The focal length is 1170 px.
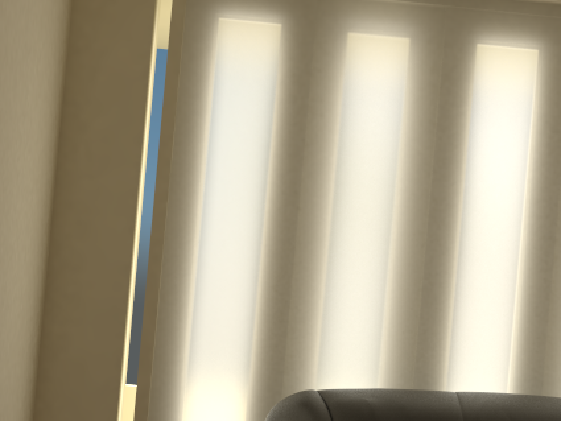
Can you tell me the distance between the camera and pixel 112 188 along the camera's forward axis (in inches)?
196

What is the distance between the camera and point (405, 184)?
4990 mm

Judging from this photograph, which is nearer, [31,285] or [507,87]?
[31,285]

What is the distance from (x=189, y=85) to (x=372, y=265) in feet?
3.57

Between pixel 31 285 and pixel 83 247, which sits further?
pixel 83 247

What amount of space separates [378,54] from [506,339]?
1.33 metres

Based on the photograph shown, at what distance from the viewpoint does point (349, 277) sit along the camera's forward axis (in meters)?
4.95

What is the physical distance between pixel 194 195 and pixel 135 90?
1.69 ft

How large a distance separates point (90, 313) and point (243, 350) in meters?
0.66

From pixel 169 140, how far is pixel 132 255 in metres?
0.51

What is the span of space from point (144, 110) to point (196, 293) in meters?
0.81

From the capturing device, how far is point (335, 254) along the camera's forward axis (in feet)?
16.3

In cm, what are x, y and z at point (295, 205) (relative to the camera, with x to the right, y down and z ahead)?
(6, -2, 497)

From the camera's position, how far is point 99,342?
4.92 metres

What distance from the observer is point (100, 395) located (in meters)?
4.90

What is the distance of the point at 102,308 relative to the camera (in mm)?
4934

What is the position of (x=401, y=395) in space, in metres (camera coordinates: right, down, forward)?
(0.48, 0.74, 4.62)

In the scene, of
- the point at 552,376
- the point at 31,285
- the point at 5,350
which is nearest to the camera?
the point at 5,350

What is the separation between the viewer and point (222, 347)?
491 centimetres

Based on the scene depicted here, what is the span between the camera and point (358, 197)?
4981mm

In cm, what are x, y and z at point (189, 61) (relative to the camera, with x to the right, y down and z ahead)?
(-38, -62, 502)

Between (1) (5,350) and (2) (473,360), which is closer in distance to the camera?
(1) (5,350)

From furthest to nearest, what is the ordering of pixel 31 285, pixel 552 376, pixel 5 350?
pixel 552 376 > pixel 31 285 > pixel 5 350
